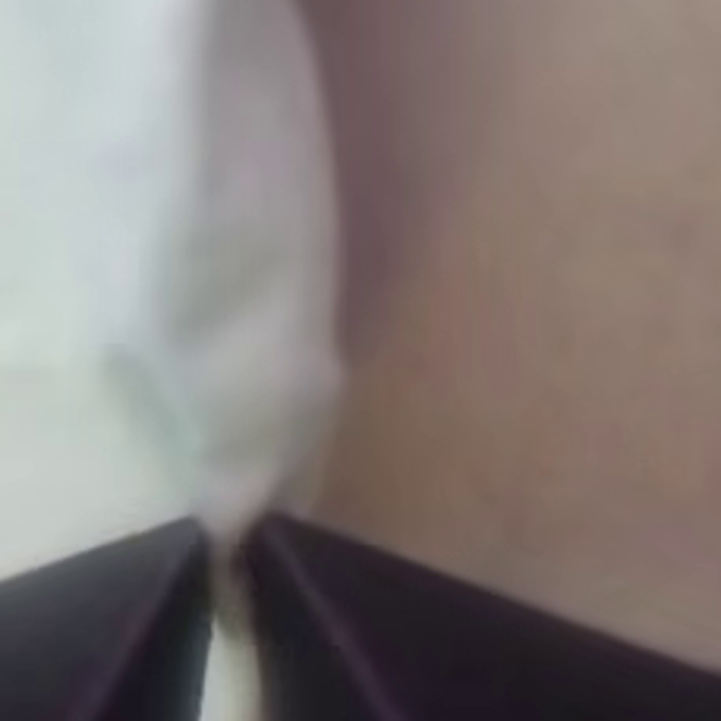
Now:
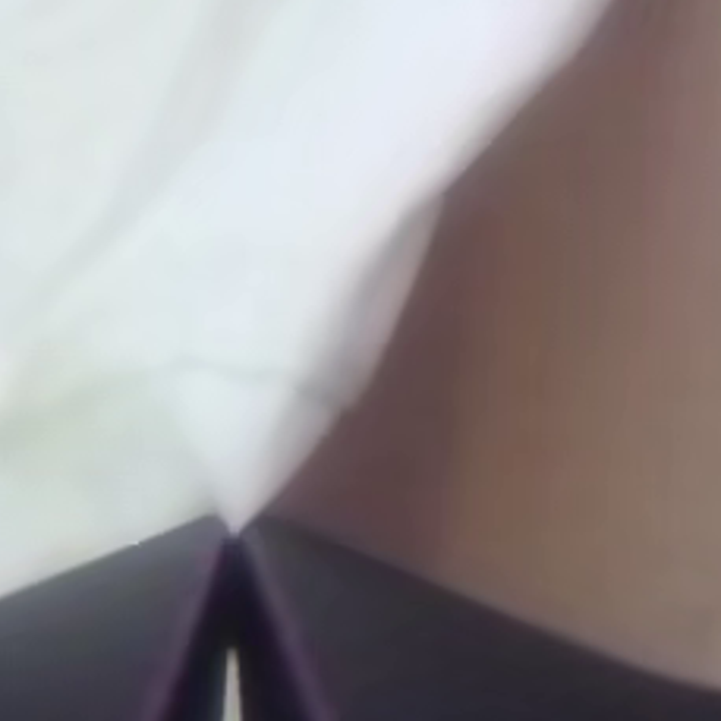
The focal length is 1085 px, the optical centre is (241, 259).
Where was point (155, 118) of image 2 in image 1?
out of view
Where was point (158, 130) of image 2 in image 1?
out of view
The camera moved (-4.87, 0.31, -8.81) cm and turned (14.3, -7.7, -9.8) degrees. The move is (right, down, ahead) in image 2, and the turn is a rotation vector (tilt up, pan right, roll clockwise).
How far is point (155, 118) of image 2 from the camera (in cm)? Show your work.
Match in image 1: out of view, so can't triangulate
Estimated depth ≈ 22.6 cm
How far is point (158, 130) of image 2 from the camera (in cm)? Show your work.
Match in image 1: out of view, so can't triangulate
Estimated depth ≈ 22.5 cm
